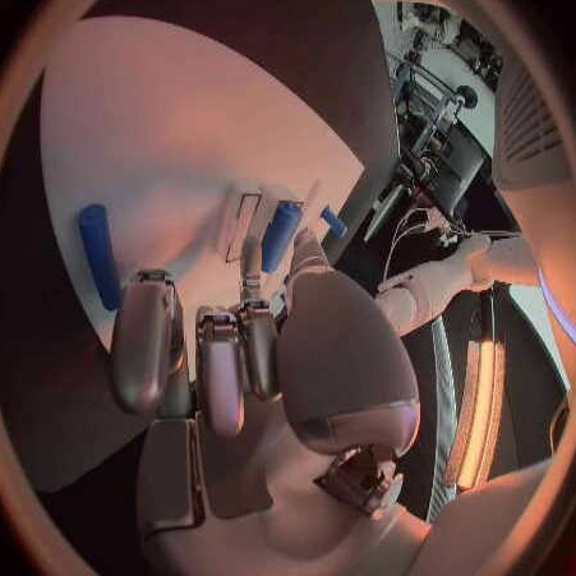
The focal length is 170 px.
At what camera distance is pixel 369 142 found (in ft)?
0.736

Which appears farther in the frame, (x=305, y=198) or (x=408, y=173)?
(x=408, y=173)

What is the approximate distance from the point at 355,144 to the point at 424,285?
28.2cm

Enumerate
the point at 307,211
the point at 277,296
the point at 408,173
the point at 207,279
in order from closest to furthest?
1. the point at 207,279
2. the point at 307,211
3. the point at 277,296
4. the point at 408,173

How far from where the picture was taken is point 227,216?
4.87 inches

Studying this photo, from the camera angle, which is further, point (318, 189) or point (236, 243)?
point (318, 189)

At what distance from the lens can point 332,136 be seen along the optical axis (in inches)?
6.00

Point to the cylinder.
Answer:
[97, 254]

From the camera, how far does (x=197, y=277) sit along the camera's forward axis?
142 mm

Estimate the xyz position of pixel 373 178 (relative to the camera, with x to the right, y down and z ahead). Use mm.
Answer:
(219, -223, 374)

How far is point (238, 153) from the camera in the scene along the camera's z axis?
3.82 inches

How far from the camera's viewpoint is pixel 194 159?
0.256 ft

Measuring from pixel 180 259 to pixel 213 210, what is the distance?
0.132ft

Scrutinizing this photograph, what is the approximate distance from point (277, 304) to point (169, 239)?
1.069 feet

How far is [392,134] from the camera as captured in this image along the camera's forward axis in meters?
0.276

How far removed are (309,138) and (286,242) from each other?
0.081 m

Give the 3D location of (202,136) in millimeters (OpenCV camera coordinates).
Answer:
(-46, -66, 72)

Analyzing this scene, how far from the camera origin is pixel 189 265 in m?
0.126
